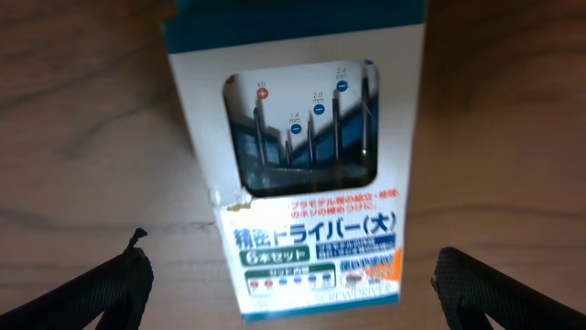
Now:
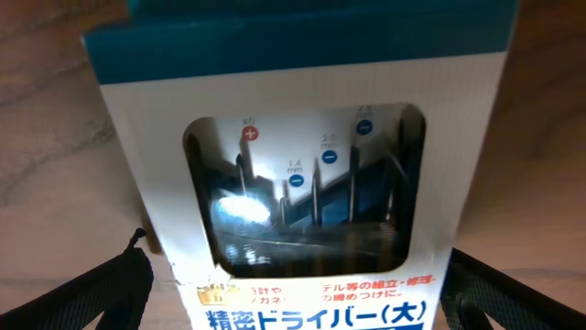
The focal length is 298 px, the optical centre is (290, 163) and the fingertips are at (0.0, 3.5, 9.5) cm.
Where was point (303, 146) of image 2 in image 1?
[300, 101]
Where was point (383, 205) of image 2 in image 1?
[359, 144]
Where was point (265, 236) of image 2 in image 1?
[276, 167]
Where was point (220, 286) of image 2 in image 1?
[244, 204]
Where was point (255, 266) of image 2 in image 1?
[269, 189]
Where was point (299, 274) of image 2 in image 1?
[300, 191]
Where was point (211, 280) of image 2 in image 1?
[238, 200]
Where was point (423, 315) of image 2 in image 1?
[394, 226]
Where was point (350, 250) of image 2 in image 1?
[337, 176]
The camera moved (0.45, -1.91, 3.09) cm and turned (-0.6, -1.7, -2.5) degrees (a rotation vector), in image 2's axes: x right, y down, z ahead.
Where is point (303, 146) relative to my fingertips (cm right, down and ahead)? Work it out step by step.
Same point in image 1: (300, 101)
Lens distortion: small
Without the rotation = (300, 101) rotated by (0.6, 1.7, 2.5) degrees = (312, 98)
Shift in y = 98 - 146 = -48 px
Pixels from centre = 98 - 163 = -65 px
Depth = (focal length * move down - pixels from centre * move ahead) / shift = (298 * (-1.91) - (-65) * 3.09) / (-48) = (-569.18 - (-200.85)) / (-48) = -368.33 / (-48) = 7.7 cm
Right of the camera = (x - centre x) * depth / focal length = (303 - 290) * 7.7 / 298 = 0.3 cm
Down from the camera = (y - centre y) * depth / focal length = (146 - 163) * 7.7 / 298 = -0.4 cm
Offset = (right, down, depth) - fingertips = (0.3, -0.4, 7.7) - (0.0, 3.5, 9.5) = (0.3, -3.9, -1.8) cm
If I closed now, would that point be between the fingertips? no
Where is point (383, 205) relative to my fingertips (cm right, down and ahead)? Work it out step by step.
Same point in image 1: (359, 144)
Lens distortion: small
Without the rotation = (359, 144) rotated by (0.6, 1.7, 2.5) degrees = (369, 144)
Shift in y = 144 - 205 = -61 px
Pixels from centre = 144 - 163 = -19 px
Depth = (focal length * move down - pixels from centre * move ahead) / shift = (298 * (-1.91) - (-19) * 3.09) / (-61) = (-569.18 - (-58.71)) / (-61) = -510.47 / (-61) = 8.4 cm
Right of the camera = (x - centre x) * depth / focal length = (383 - 290) * 8.4 / 298 = 2.6 cm
Down from the camera = (y - centre y) * depth / focal length = (205 - 163) * 8.4 / 298 = 1.2 cm
Offset = (right, down, depth) - fingertips = (2.6, 1.2, 8.4) - (0.0, 3.5, 9.5) = (2.6, -2.3, -1.1) cm
If I closed now, would that point be between the fingertips? no
